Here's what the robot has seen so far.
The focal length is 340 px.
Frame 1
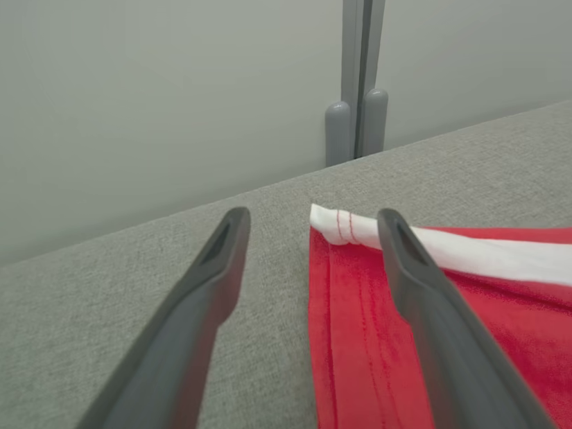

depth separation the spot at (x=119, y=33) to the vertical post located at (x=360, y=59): 9 cm.
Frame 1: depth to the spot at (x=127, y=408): 6 cm.
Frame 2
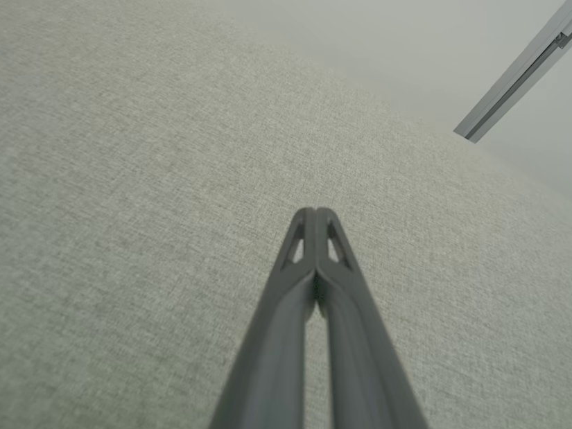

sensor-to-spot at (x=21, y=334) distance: 13 cm.
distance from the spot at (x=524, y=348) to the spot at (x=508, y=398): 4 cm.
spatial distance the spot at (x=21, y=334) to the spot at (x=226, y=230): 9 cm.
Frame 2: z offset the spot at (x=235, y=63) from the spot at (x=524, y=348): 10 cm.
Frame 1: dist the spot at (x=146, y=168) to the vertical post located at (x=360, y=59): 32 cm.
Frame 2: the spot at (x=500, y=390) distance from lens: 17 cm.
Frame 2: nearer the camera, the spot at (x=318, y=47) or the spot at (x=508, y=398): The spot at (x=508, y=398).
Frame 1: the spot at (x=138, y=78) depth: 39 cm.
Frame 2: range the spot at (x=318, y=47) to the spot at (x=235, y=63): 41 cm.
